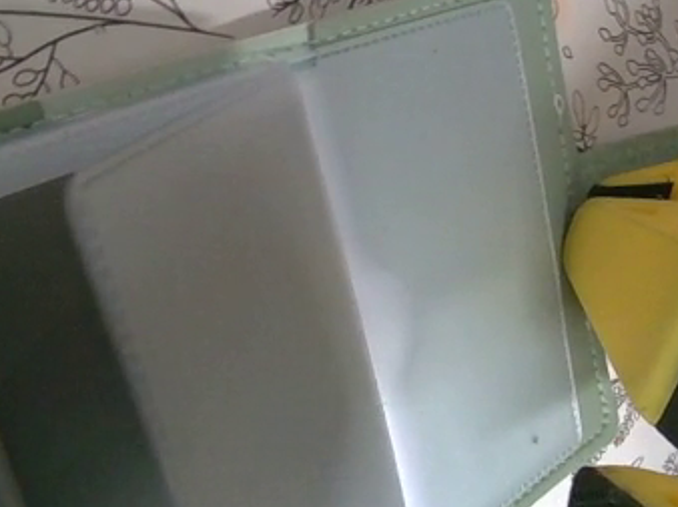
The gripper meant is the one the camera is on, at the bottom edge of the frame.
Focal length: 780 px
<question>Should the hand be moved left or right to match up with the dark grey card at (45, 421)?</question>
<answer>The dark grey card at (45, 421)? left.</answer>
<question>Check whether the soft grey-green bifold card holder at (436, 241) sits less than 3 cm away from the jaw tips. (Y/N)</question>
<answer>N</answer>
